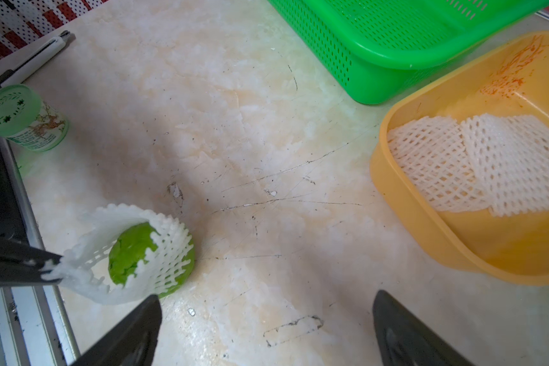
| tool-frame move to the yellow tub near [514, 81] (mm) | right 301 / up 79 / forward 223 |
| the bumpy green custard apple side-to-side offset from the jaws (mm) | left 114 |
